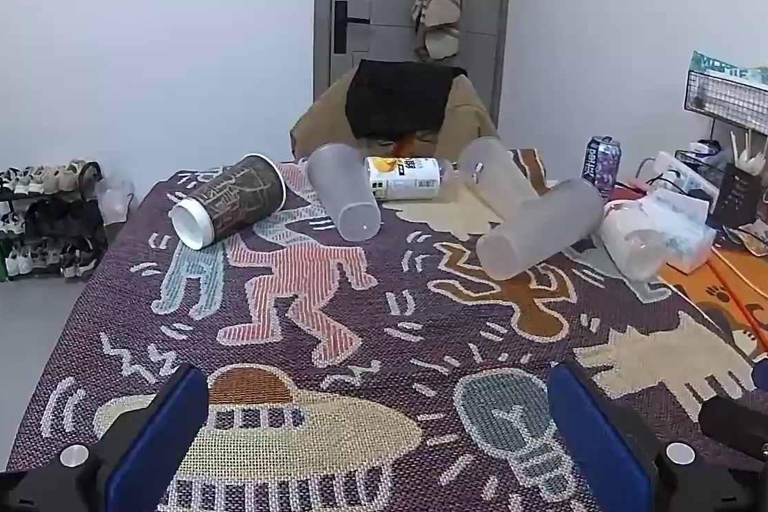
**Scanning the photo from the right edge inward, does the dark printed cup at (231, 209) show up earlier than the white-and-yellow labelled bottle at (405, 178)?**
no

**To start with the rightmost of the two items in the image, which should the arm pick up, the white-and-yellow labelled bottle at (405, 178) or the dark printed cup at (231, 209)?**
the white-and-yellow labelled bottle

